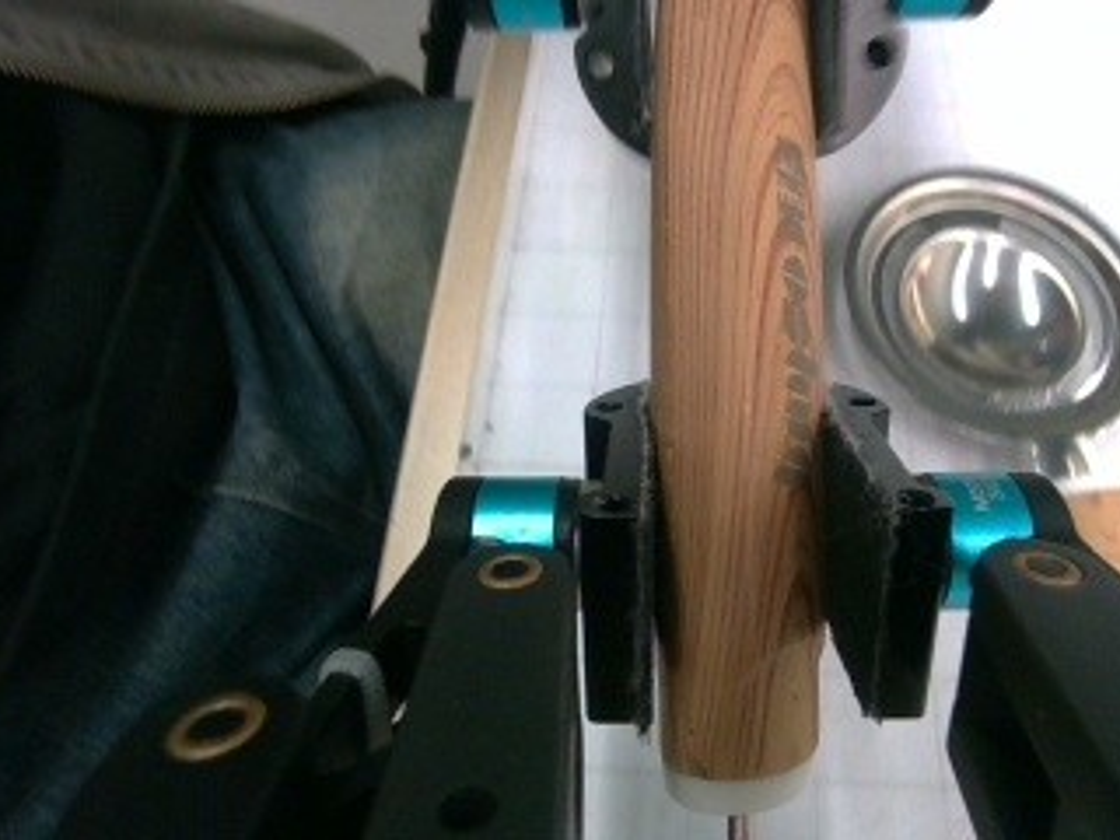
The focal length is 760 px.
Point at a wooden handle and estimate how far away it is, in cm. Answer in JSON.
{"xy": [736, 239], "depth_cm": 8.2}
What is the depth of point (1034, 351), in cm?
17.2
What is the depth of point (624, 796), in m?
0.139
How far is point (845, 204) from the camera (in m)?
0.201
